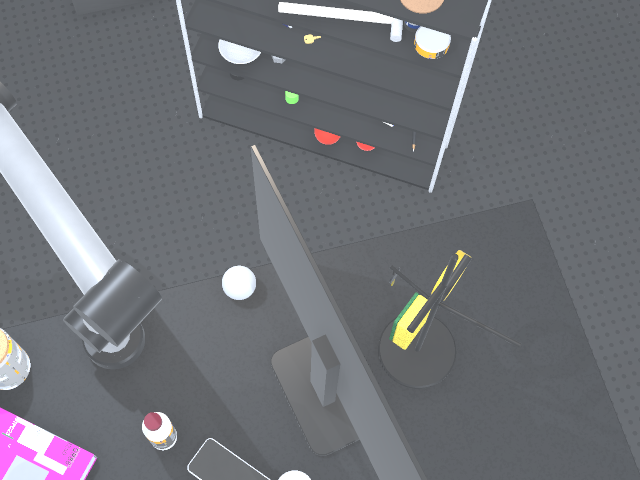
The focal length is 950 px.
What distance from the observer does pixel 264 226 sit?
171.6cm

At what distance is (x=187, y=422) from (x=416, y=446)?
42.9cm

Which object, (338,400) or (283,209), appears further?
(338,400)

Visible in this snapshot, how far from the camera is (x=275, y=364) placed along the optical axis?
1812 millimetres

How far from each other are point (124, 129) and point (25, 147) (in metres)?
1.372

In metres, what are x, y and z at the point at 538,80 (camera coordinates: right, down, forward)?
(0.690, -0.504, 3.003)

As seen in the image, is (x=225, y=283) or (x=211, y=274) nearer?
(x=225, y=283)

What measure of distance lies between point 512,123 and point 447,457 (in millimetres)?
1452

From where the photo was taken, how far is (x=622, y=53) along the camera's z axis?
9.998ft

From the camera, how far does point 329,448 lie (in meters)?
1.753

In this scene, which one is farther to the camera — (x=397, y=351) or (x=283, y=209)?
(x=397, y=351)

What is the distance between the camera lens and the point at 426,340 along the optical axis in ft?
6.008

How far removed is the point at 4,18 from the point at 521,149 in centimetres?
169.4

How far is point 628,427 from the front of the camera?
2.587m

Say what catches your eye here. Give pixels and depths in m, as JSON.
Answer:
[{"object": "bottle", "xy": [159, 430], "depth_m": 1.649}, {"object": "sponge", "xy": [405, 321], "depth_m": 1.473}]

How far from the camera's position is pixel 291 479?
1.620 meters

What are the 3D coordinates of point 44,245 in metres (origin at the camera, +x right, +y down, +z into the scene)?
(-0.800, 0.016, 2.759)

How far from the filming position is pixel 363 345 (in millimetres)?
1840
